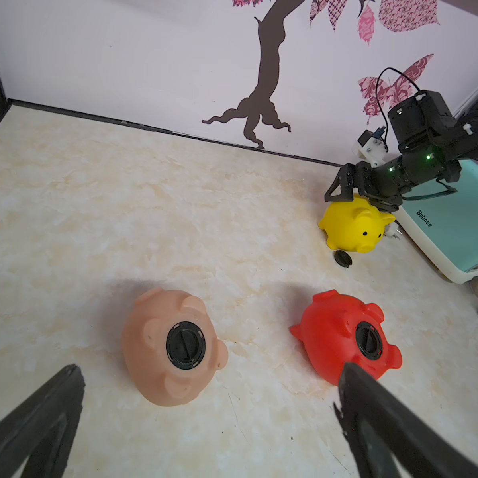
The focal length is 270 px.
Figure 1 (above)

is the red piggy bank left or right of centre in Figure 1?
right
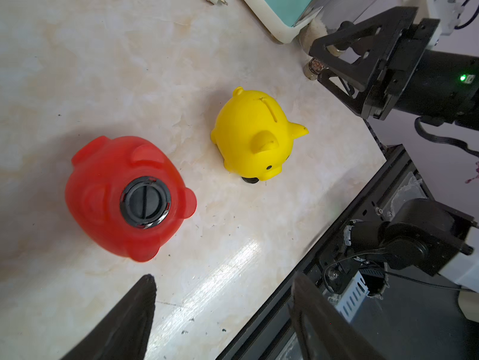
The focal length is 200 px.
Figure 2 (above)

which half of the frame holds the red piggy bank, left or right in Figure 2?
left
